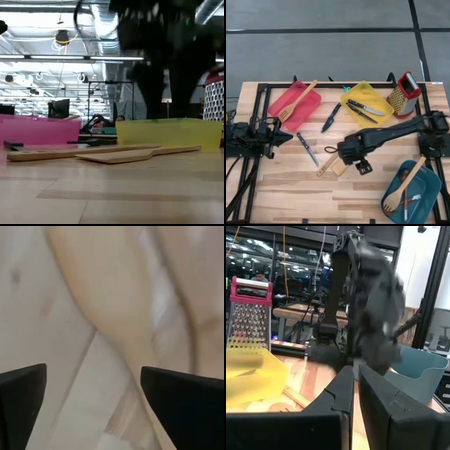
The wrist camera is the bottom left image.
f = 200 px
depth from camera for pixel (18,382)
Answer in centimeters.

7.0

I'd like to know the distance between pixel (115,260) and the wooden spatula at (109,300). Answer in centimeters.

3.1

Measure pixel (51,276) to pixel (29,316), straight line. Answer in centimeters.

3.7

